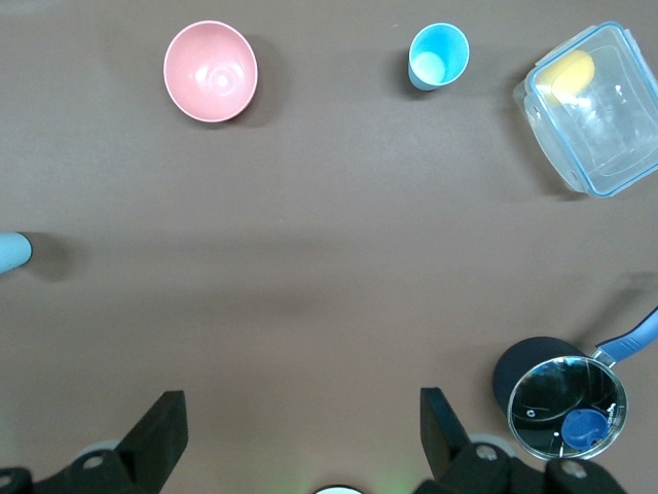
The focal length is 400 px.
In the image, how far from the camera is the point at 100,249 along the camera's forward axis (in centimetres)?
66.7

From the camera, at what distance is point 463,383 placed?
673 millimetres

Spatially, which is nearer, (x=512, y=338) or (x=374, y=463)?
(x=512, y=338)

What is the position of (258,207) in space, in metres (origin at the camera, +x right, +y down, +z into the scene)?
(-0.117, -0.066, 0.639)

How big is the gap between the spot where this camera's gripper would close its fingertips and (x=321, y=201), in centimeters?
48.7

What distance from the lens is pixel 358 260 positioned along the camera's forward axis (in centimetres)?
64.5

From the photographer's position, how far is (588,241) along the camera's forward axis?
2.028 feet

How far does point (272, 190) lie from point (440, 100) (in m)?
0.290

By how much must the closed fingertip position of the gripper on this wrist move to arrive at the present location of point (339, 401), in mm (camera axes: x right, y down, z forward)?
(25, 207, 528)

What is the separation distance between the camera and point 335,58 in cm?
59.2

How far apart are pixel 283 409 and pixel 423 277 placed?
337 millimetres

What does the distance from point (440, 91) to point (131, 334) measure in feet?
2.136

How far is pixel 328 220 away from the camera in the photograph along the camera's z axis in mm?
636

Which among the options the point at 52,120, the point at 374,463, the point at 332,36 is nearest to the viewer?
the point at 332,36

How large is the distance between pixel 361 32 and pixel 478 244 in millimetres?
368

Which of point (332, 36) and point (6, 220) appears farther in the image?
point (6, 220)

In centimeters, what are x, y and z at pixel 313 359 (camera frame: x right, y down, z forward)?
(-3.1, 19.0, 68.0)

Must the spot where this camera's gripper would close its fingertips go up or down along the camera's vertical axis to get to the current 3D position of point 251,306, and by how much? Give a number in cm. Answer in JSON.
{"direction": "down", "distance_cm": 3.7}

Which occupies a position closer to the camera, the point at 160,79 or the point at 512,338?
the point at 160,79

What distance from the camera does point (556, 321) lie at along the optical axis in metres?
0.644

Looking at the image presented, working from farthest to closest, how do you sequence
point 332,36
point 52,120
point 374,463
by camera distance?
point 374,463
point 52,120
point 332,36

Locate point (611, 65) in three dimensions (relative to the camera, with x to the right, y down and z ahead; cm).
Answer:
(37.6, -24.6, 52.9)

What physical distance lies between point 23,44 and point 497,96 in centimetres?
73.1

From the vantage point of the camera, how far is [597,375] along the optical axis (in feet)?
1.931

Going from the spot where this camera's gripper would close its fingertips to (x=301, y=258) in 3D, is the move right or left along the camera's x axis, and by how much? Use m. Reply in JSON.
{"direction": "left", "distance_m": 0.037}

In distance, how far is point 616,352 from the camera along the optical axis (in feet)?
1.874

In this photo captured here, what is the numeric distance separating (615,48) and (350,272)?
0.476 meters
